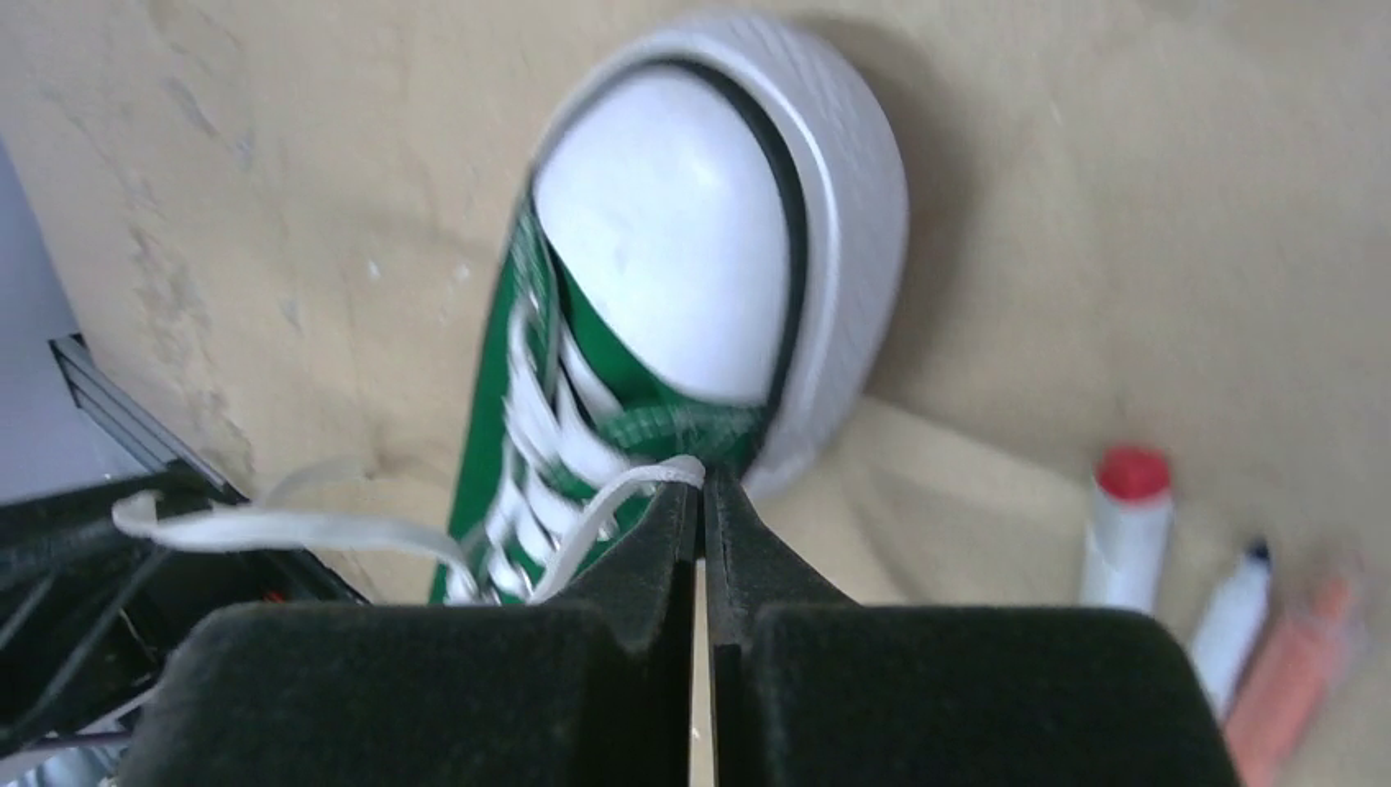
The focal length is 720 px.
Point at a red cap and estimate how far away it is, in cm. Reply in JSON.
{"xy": [1132, 471], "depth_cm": 13.0}
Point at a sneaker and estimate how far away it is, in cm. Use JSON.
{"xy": [697, 279], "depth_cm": 12.5}
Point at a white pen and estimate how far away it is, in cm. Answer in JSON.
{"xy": [1234, 618], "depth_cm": 12.9}
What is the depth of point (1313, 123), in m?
0.103
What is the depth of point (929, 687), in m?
0.032
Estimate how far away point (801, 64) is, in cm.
11.9
